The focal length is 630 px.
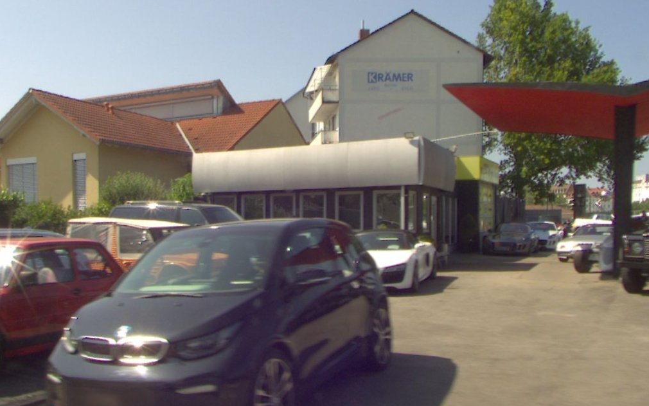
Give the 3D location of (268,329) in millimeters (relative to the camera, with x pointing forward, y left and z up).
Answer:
(4323, 389, -837)

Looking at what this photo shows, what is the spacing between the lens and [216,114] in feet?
110

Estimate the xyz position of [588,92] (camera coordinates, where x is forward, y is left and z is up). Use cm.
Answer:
(1364, -520, 209)

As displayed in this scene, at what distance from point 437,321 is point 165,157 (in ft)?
68.5

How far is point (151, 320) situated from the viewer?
414 centimetres

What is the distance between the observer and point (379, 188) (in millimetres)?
18803

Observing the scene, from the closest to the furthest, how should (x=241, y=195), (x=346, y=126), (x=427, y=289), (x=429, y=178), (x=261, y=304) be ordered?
(x=261, y=304) → (x=427, y=289) → (x=429, y=178) → (x=241, y=195) → (x=346, y=126)

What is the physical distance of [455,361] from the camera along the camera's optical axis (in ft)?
23.3

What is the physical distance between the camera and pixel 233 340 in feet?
13.7

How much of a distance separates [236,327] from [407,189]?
14817 mm

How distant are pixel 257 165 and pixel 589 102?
30.8 ft

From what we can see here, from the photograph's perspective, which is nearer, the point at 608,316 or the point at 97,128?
the point at 608,316

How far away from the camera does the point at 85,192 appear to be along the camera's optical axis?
81.3ft

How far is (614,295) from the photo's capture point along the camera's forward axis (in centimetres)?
1300

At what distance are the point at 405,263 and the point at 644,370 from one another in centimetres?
646

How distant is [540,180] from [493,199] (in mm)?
14562

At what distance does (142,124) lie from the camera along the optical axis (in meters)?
29.1

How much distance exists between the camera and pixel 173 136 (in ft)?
99.9

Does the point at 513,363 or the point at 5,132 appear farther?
the point at 5,132

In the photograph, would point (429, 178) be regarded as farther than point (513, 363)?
Yes

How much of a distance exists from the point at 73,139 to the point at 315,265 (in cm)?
2176

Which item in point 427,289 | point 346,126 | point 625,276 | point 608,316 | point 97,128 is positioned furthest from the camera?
point 346,126

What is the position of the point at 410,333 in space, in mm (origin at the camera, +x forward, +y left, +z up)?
(8896, -1162, -1743)
